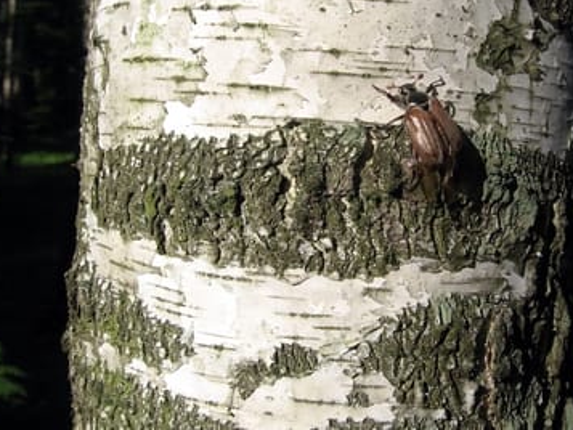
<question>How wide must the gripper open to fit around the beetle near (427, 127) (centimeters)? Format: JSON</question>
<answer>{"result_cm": 1.3}</answer>
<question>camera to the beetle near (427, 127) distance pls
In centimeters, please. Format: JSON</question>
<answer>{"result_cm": 31.3}</answer>
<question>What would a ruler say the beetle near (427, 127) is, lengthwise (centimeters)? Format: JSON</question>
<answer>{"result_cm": 2.6}</answer>
